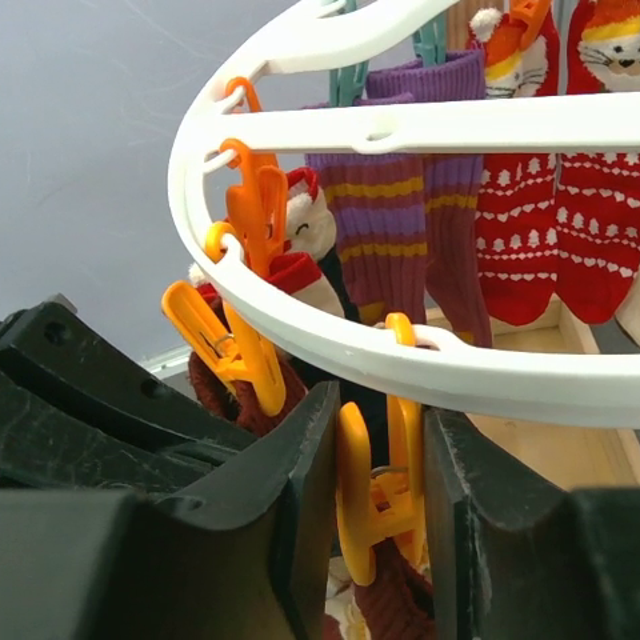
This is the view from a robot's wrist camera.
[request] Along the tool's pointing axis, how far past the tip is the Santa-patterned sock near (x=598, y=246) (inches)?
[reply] 10 in
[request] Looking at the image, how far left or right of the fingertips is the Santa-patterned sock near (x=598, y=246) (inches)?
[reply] 6 in to the right
